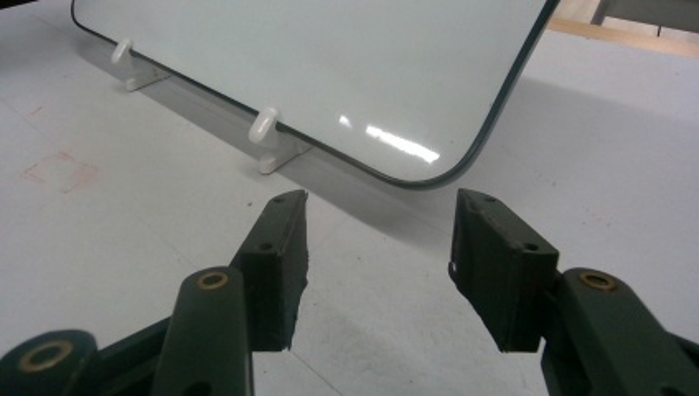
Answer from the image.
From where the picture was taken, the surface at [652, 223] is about 7.4 inches away.
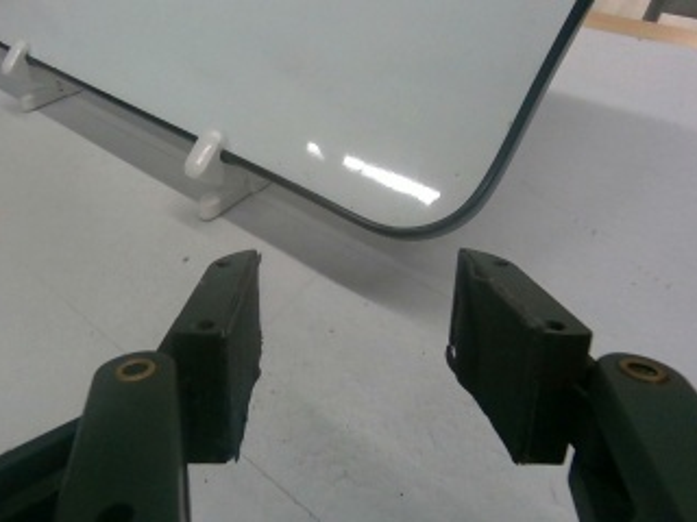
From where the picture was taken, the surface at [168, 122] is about 8.4 inches away.
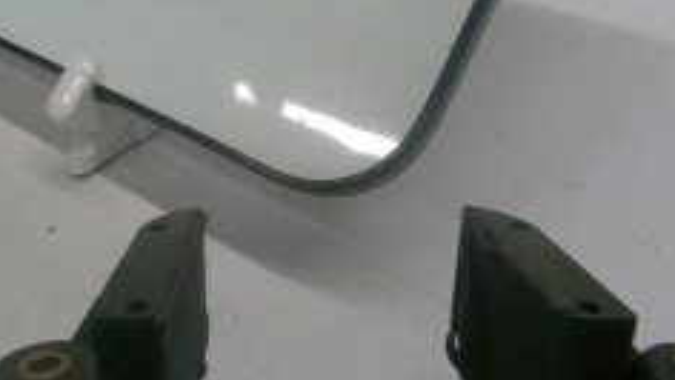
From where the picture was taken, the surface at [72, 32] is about 8.2 inches away.
